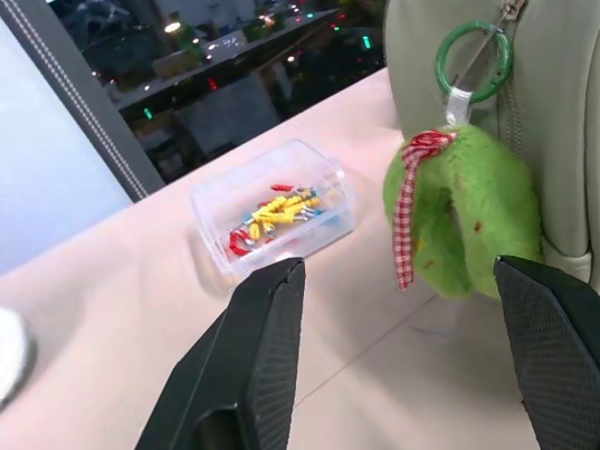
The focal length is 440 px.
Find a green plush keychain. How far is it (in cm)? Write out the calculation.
Location: (458, 192)
Edge pixels: (392, 225), (537, 200)
Apparent size = sqrt((537 - 392)**2 + (225 - 200)**2) = 147 px
Real size ~ 4.5 cm
Depth = focal length * real size / apparent size = 440 * 4.5 / 147 = 13.5 cm
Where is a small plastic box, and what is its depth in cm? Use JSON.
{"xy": [225, 201], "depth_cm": 41.3}
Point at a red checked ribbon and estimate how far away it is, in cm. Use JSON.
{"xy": [428, 143], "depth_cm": 13.8}
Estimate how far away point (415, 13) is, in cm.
16.3
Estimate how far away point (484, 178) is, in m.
0.130
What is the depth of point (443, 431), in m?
0.178
